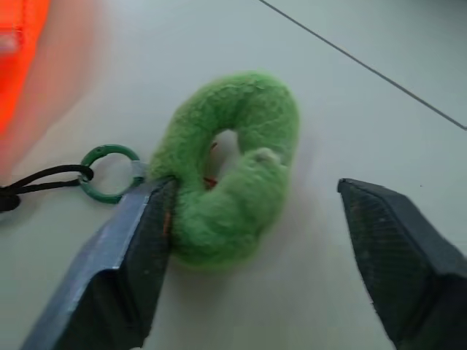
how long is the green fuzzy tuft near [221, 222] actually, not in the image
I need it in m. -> 0.067 metres.
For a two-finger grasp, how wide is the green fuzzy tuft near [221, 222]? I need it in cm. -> 4.7 centimetres.
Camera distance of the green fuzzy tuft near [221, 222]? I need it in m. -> 0.086 metres.
